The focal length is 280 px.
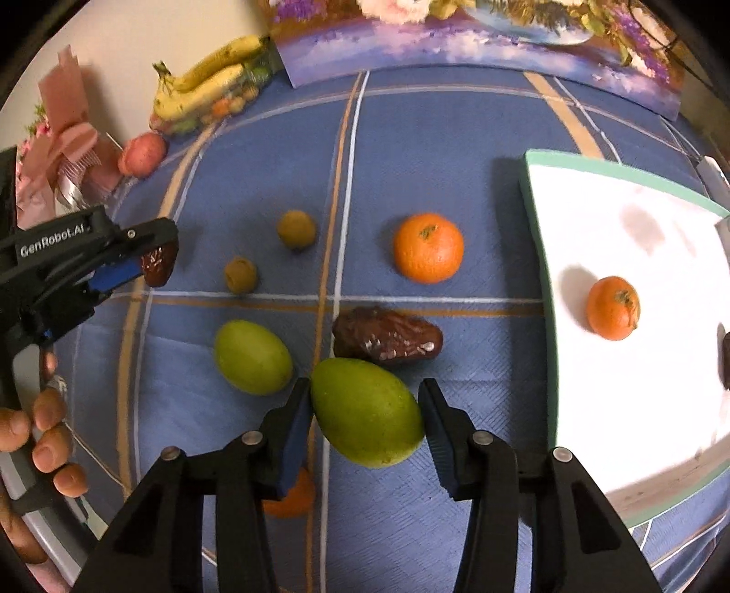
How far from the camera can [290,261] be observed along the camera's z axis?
0.608 feet

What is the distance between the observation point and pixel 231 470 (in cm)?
5.9

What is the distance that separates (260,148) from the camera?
234mm

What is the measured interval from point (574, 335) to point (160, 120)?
0.54 meters

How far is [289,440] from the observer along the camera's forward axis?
0.08m

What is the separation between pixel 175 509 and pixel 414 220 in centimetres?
15.5

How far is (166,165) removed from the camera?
29.9 cm

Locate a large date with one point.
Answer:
(388, 341)

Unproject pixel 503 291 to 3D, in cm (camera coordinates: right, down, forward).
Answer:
(8.0, -1.3, 14.7)

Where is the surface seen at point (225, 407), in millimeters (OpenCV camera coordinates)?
(-94, 64, 168)

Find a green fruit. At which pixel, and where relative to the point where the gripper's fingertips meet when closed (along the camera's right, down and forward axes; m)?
(367, 417), offset (0.000, 0.000, -0.034)

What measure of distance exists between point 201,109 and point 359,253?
0.35 meters

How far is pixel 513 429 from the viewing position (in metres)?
0.13

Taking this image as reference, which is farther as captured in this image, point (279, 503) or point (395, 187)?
point (395, 187)

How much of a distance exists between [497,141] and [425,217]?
11.6 centimetres

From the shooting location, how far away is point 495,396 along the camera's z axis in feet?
0.44

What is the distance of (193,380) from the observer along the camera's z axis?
0.591ft

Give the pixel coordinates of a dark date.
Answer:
(726,360)

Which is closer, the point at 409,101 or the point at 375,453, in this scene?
the point at 375,453

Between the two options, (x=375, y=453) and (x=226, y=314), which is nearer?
(x=375, y=453)
